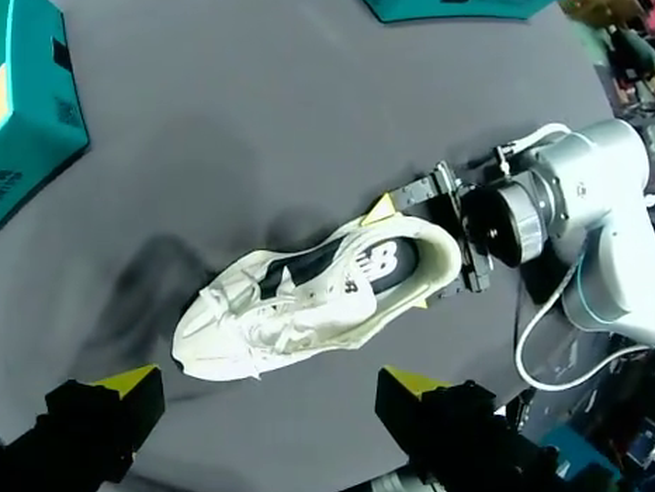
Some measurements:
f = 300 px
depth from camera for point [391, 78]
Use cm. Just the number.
31.5
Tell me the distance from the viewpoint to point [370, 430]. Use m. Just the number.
0.356
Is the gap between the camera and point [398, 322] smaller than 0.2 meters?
no
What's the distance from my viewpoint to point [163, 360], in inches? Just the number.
11.8
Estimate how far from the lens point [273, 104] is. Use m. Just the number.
0.295
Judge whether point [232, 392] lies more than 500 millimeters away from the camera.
no
